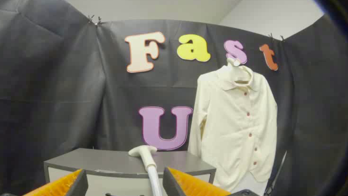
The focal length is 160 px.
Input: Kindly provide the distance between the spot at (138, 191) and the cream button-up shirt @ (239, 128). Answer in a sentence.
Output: The vector from the spot at (138, 191) to the cream button-up shirt @ (239, 128) has a length of 18.4 inches.
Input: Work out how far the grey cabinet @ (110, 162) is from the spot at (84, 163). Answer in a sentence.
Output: The grey cabinet @ (110, 162) and the spot at (84, 163) are 3.6 inches apart.
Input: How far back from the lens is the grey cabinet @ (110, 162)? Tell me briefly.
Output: The grey cabinet @ (110, 162) sits 17.7 inches from the camera.
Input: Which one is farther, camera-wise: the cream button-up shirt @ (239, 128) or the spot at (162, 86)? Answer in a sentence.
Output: Measured from the camera, the farther of the cream button-up shirt @ (239, 128) and the spot at (162, 86) is the spot at (162, 86).
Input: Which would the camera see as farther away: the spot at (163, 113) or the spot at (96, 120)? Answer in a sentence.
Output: For the spot at (163, 113) versus the spot at (96, 120), the deeper object is the spot at (163, 113).
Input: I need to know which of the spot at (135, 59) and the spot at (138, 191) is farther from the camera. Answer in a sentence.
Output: Of the spot at (135, 59) and the spot at (138, 191), the one with the larger depth is the spot at (135, 59).
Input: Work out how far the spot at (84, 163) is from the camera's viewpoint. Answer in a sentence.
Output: Looking through the camera, the spot at (84, 163) is about 15.4 inches away.
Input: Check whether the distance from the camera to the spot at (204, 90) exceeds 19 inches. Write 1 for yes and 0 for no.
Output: 1
